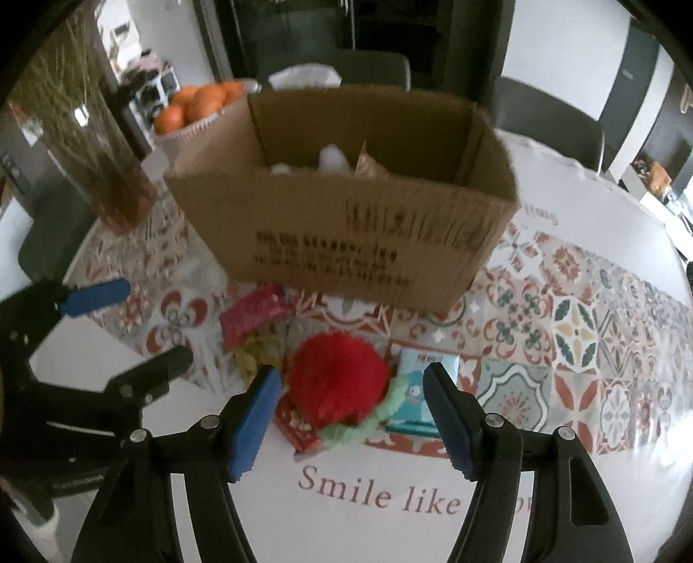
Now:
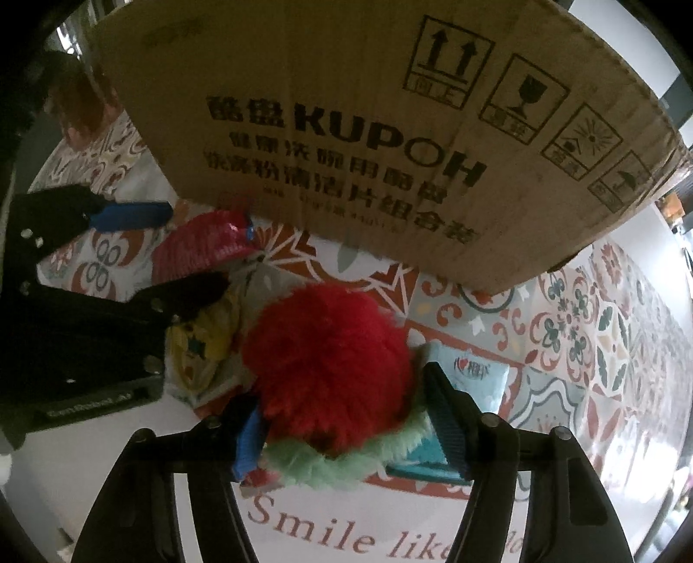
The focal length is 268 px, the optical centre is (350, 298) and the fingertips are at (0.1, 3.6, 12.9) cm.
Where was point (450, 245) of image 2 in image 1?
[401, 289]
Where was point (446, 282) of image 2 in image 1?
[413, 311]
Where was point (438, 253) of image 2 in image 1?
[398, 294]
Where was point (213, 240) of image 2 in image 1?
[264, 306]
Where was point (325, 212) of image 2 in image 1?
[329, 282]
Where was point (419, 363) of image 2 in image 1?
[396, 362]
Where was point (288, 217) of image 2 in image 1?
[307, 286]
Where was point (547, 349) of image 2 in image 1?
[501, 343]
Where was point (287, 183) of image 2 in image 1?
[304, 270]
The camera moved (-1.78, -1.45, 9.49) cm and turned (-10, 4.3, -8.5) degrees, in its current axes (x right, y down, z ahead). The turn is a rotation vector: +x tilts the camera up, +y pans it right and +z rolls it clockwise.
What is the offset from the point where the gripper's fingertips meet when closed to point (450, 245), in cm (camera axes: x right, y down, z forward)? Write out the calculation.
Match in image 1: (401, 289)
Lens distortion: too large to triangulate
Estimated depth ≈ 11.8 cm
Right of the camera ≈ 4.7 cm
Down from the camera ≈ -2.5 cm
From the fingertips = (right, down, depth) - fingertips = (4.7, -2.5, 11.8) - (0.1, 3.6, 12.9) = (4.6, -6.1, -1.1) cm
Would the fingertips close on that exact spot? no
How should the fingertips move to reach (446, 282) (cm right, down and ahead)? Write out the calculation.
Match in image 1: (413, 311)
Lens distortion: small
Without the rotation = (413, 311) rotated by (10, -4.3, 8.5) degrees = (393, 272)
Disparity in x = 393 - 446 = -53 px
Pixels from centre = 393 - 350 = 43 px
Depth = (focal length × move right - pixels from centre × move ahead) / disparity = (268 × (-1.78) - 43 × 9.49) / (-53) = (-477.04 - 408.07) / (-53) = -885.11 / (-53) = 16.7 cm
Right of the camera ≈ 6.3 cm
Down from the camera ≈ -1.0 cm
From the fingertips = (right, down, depth) - fingertips = (6.3, -1.0, 16.7) - (0.1, 3.6, 12.9) = (6.2, -4.6, 3.8) cm
Would the fingertips close on that exact spot? no
